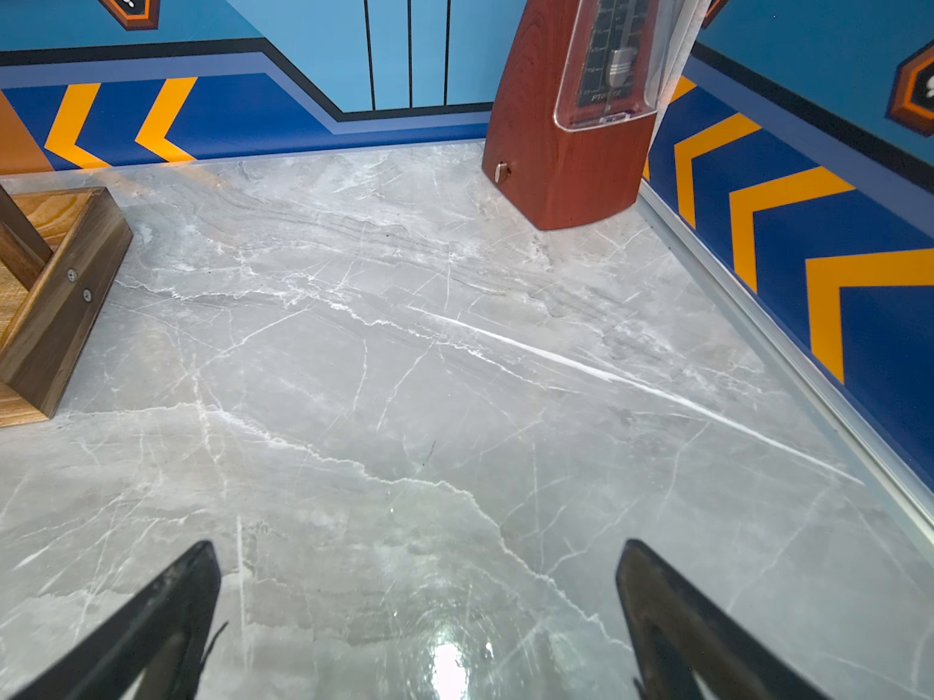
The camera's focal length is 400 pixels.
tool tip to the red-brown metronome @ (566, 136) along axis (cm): 23
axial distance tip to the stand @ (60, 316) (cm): 14
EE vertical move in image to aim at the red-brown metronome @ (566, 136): up
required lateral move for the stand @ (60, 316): left
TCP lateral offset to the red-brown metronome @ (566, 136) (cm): right: 9
